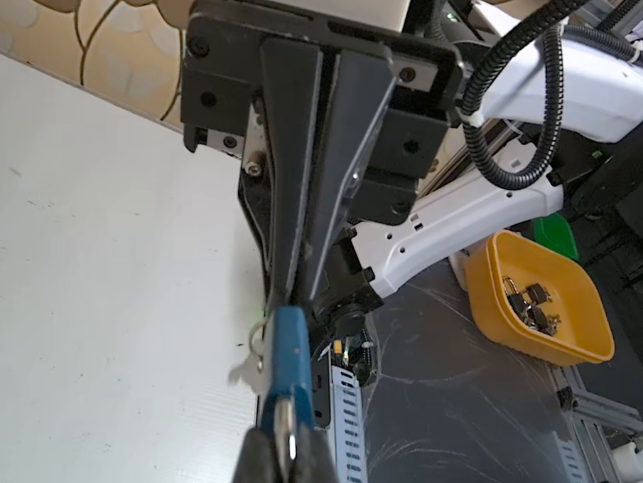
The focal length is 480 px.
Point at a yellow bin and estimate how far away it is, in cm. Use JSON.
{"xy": [514, 256], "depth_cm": 80.3}
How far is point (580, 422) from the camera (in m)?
0.73
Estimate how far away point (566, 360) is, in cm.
74.4
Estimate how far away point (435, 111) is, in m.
0.18
